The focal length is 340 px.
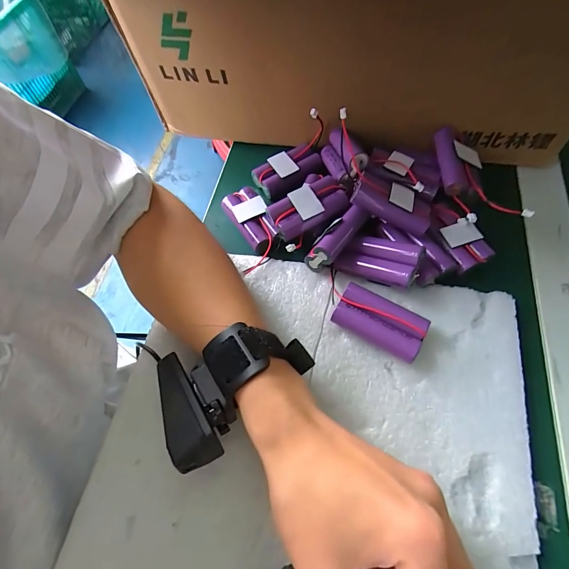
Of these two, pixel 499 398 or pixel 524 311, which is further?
pixel 524 311

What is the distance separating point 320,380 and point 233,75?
269 millimetres

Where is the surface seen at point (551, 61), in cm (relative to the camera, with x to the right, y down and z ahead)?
(18.9, -15.7, 23.9)

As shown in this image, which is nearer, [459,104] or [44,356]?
[44,356]

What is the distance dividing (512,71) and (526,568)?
0.32 meters

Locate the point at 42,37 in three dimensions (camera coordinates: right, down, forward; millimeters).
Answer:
(-1014, -1037, 1417)

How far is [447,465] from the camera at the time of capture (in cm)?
21.8

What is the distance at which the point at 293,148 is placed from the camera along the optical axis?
35.5 cm

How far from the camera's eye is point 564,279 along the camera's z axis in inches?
11.03

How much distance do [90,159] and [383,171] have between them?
0.752 ft

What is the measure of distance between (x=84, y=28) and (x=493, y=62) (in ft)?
7.49

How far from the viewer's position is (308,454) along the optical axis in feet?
0.56

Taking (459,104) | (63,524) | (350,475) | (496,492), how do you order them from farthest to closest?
(459,104) → (63,524) → (496,492) → (350,475)

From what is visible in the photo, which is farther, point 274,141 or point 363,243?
point 274,141

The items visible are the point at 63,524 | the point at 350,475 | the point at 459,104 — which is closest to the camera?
the point at 350,475

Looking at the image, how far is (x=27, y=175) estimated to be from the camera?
0.606 feet

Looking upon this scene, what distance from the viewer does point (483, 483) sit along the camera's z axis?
0.21 metres

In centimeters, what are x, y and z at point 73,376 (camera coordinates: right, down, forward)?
(-15.3, 6.7, 24.5)

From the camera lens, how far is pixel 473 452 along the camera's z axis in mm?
220

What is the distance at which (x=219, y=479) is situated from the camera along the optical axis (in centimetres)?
22.3

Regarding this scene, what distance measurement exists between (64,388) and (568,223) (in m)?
0.44

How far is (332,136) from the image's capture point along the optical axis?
0.33m

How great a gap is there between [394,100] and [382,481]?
0.890 ft
